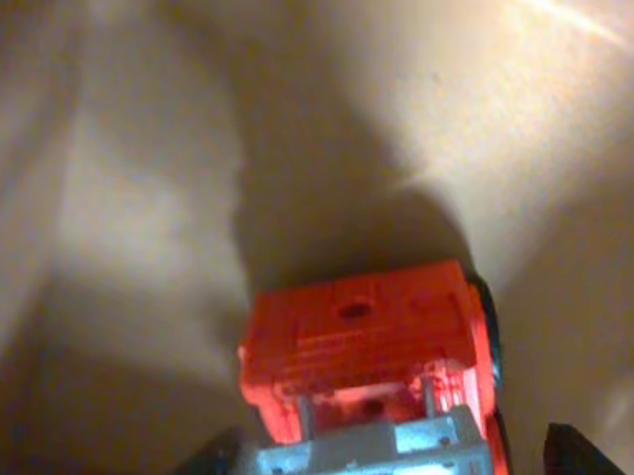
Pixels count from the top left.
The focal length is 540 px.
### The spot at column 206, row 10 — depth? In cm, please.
Around 12.8 centimetres

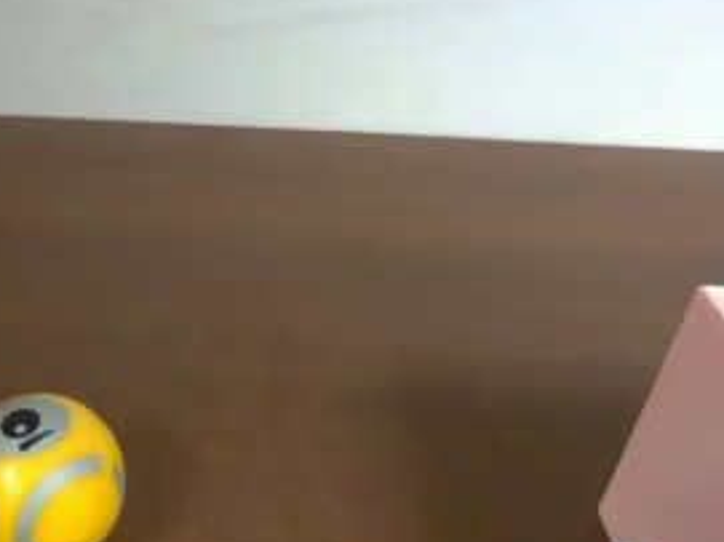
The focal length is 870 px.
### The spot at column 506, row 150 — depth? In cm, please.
Around 63.5 centimetres

